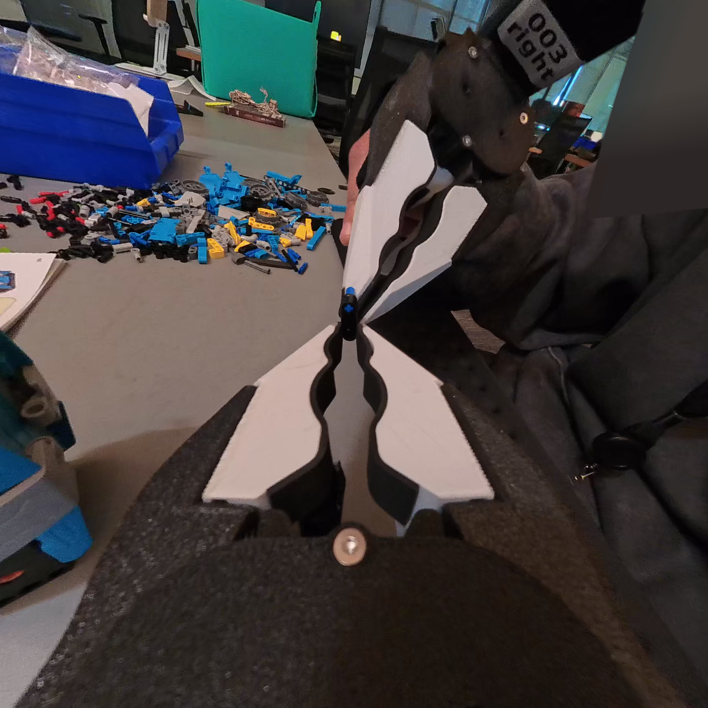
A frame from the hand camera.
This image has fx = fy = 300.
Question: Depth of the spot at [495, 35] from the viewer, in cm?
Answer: 15.2 cm.

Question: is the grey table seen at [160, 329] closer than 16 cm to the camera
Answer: No.

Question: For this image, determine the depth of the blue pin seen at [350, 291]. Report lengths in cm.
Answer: 15.1 cm.

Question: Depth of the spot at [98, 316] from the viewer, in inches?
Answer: 9.2 in.

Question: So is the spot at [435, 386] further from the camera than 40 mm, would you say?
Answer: Yes.

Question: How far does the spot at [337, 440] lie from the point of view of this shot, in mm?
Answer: 200 mm.

